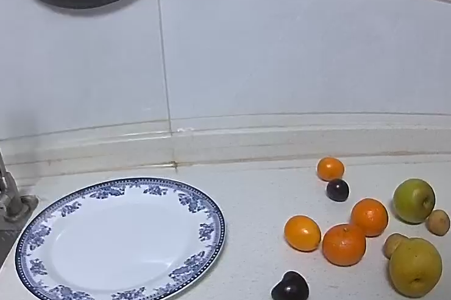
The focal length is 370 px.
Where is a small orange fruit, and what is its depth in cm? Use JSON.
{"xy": [342, 246], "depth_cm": 32.0}
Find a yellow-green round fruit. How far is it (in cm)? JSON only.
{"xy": [414, 265], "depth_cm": 27.3}
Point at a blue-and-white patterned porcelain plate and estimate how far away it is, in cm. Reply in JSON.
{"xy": [119, 246], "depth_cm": 36.6}
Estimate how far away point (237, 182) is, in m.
0.474
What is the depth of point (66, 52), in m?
0.442
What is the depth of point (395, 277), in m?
0.285
